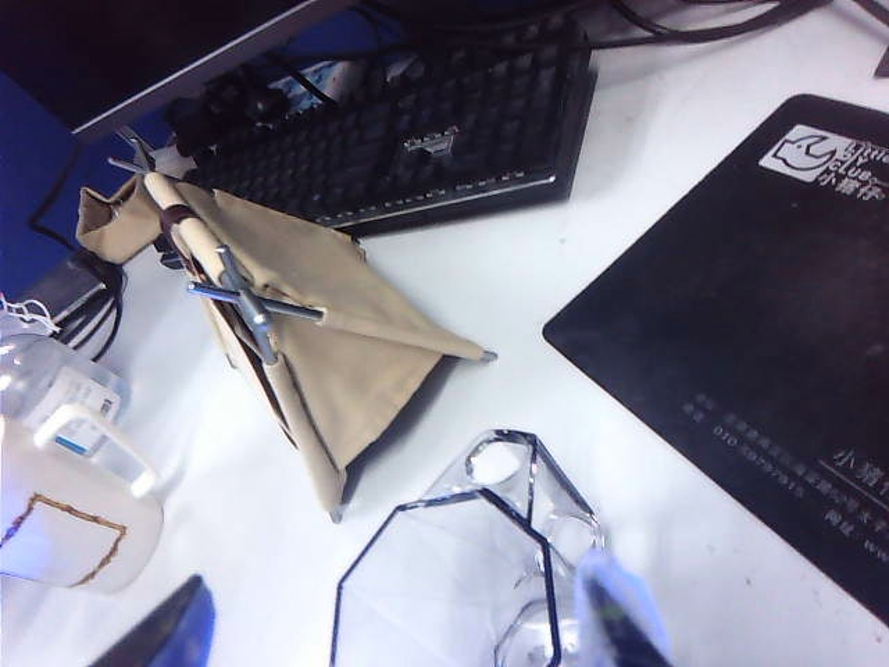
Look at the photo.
Horizontal move in the image needed to bring the mug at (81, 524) to the black keyboard at (474, 131): right.
Vertical direction of the black keyboard at (474, 131) from the mug in the frame: up
